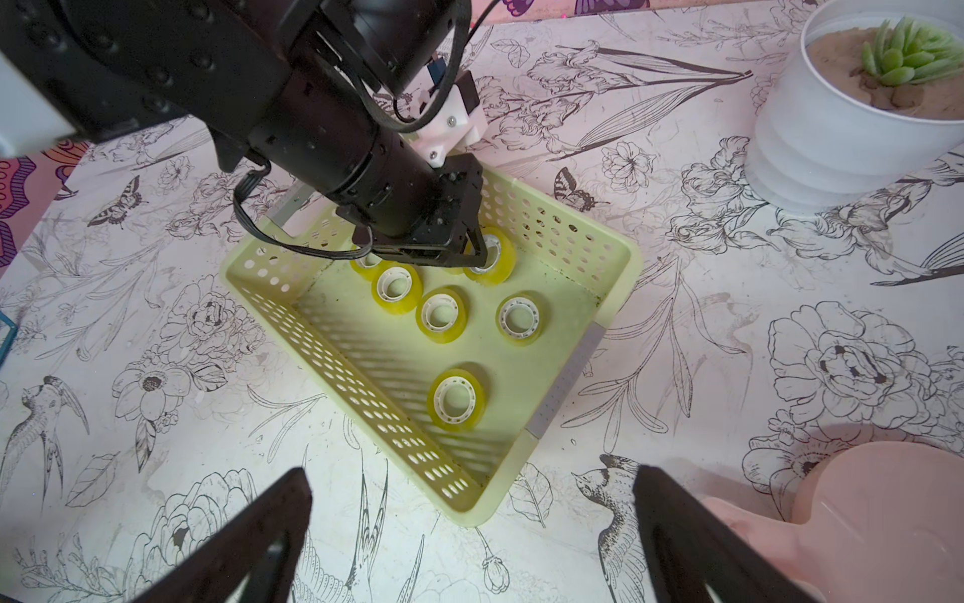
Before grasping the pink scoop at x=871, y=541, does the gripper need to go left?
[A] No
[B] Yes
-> [A] No
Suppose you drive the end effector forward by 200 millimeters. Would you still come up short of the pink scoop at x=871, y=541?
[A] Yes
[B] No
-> [B] No
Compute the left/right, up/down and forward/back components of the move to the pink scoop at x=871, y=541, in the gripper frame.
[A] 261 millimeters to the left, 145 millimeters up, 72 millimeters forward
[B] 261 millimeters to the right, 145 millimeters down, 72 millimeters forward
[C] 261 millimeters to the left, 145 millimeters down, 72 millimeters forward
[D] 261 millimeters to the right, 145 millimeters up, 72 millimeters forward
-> [B] 261 millimeters to the right, 145 millimeters down, 72 millimeters forward
